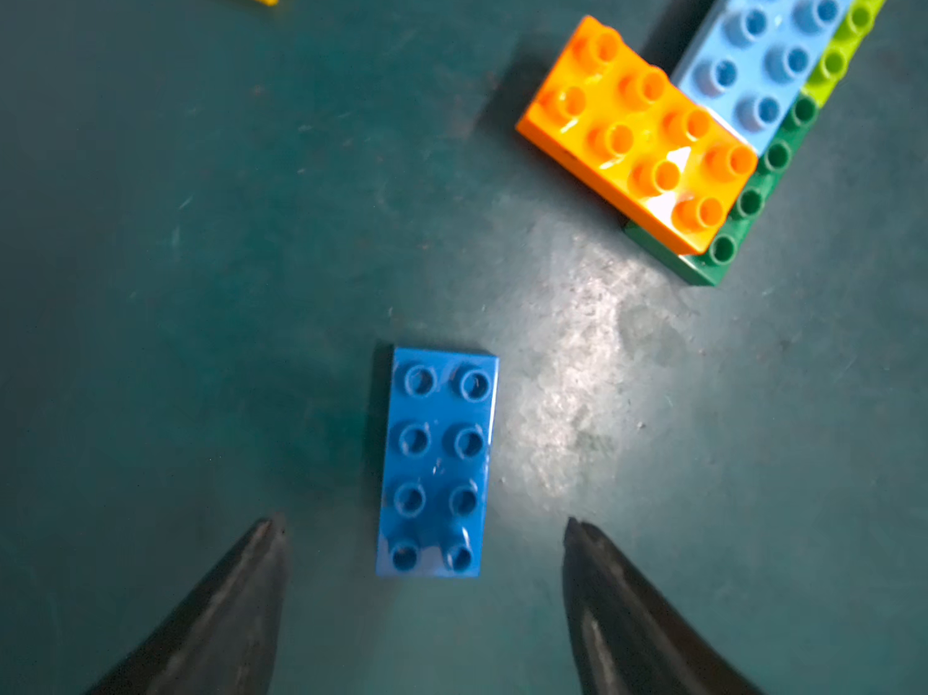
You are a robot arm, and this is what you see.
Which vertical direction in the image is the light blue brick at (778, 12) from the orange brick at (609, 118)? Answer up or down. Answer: up
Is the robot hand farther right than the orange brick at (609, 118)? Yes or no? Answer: No
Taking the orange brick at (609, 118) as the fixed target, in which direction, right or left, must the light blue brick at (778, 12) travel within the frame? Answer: left
